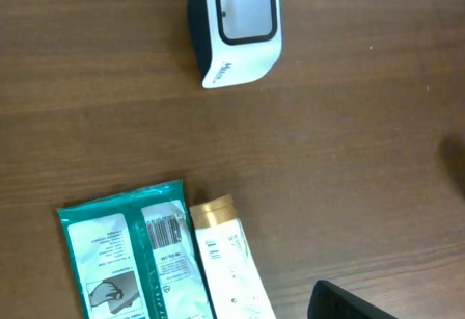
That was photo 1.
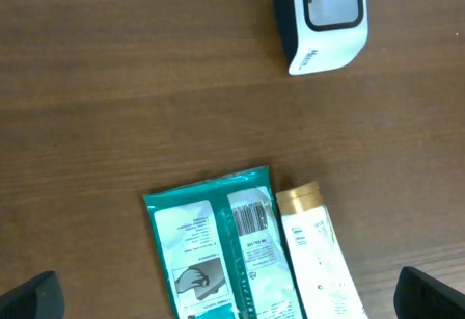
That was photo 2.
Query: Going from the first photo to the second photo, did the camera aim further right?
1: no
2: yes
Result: 1: no
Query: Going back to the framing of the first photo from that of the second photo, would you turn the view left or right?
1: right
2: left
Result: 1: right
